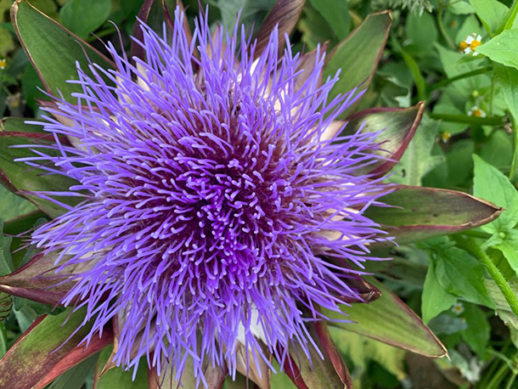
The green leaf at [430, 212] is at a depth of 31.3 cm.
Out of the green stem at [469, 119] and the purple floret, the one further from the camera is the green stem.
From the look of it, the serrated green leaf at [434, 296] is 32.1 cm from the camera.
Of point [266, 294] and point [99, 10], the camera is closer to point [266, 294].
